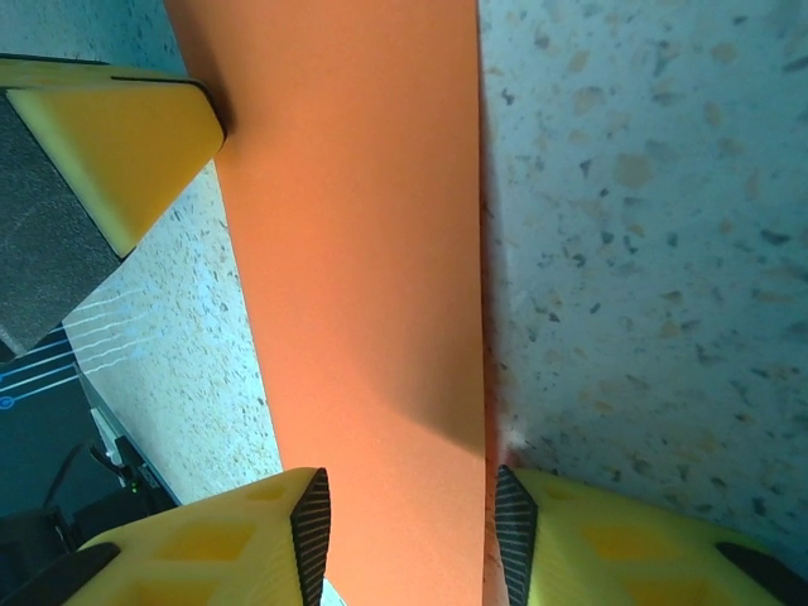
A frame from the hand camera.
Q: How close are the fingertips to the paper at (368, 253), distance-wise?
(a) 1.0 inches (b) 1.9 inches (c) 3.7 inches
A: (b) 1.9 inches
